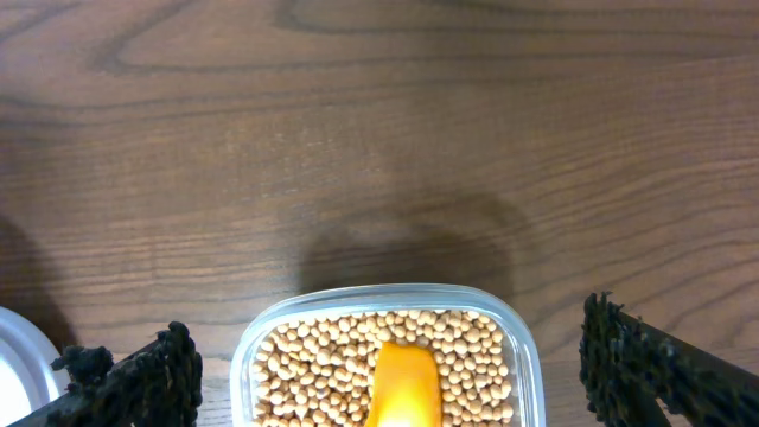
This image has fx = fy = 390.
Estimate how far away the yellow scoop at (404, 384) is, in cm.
20.1
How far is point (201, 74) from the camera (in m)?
0.271
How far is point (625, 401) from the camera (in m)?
0.070
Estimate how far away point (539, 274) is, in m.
0.262
